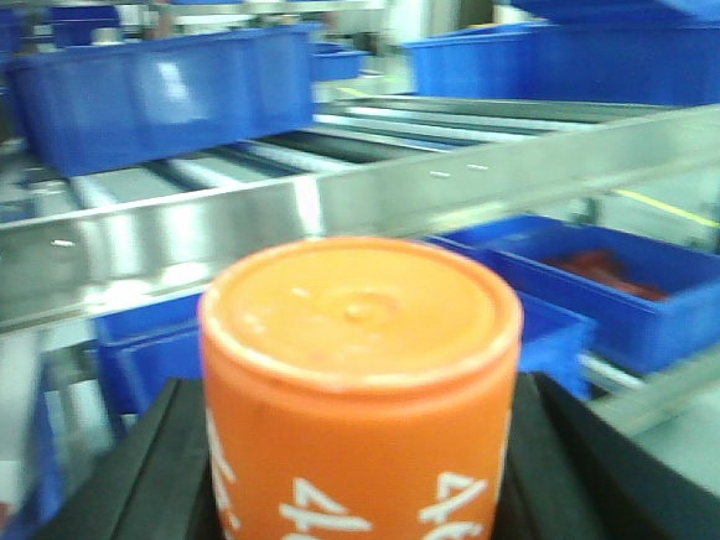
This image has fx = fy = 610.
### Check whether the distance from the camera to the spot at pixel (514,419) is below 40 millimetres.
No.

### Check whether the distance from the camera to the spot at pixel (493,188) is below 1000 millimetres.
Yes.

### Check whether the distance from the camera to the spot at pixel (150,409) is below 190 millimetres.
Yes.

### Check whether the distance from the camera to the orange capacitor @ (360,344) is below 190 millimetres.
Yes.

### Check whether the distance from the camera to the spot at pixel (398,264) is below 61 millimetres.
No.

